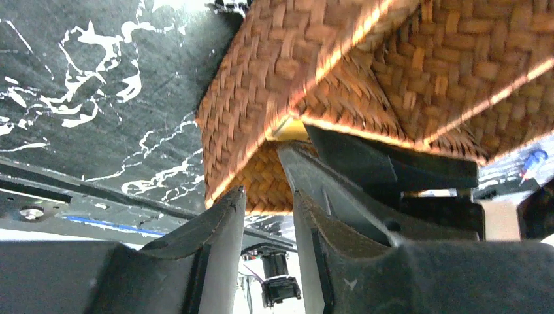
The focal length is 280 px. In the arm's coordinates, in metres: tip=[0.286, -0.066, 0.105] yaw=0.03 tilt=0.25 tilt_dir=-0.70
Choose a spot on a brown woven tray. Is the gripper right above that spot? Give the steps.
Brown woven tray: pixel (393, 72)
Where the gripper would land: (244, 72)
Offset right in the image: about 0.089 m
Offset up in the image: about 0.015 m
Image right, in the arm's axes = (cos(yaw), sin(yaw)) = (cos(0.03), sin(0.03)) = (1.000, 0.030)
Image up, in the arm's axes = (-sin(yaw), cos(yaw)) = (-0.030, 1.000)
Move = offset right * image right + offset up * image up = 0.089 * (1.000, 0.030) + 0.015 * (-0.030, 1.000) = (0.089, 0.018) m
Goal = tip + move = (0.286, -0.066) + (0.089, 0.018) = (0.375, -0.048) m
Length of the move = sqrt(0.089^2 + 0.018^2) = 0.091 m
Lined up (within 0.02 m)? 0.091 >= 0.02, so no
